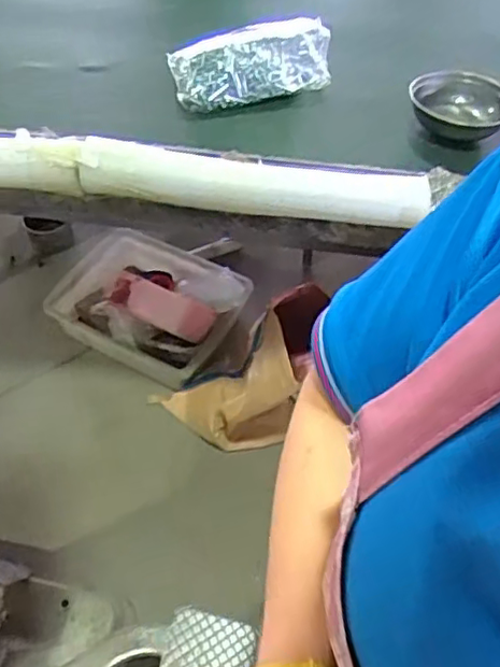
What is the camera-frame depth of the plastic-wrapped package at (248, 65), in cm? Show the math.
Edges: (171, 76), (330, 40)
Actual size across the line of sight ≈ 27.5 cm
Apparent size = √((330 − 171)² + (76 − 40)²) = 163 px
Focal length ≈ 650 px
Distance from the camera = focal length × actual size / apparent size = 650 × 27.5 / 163 = 109.7 cm
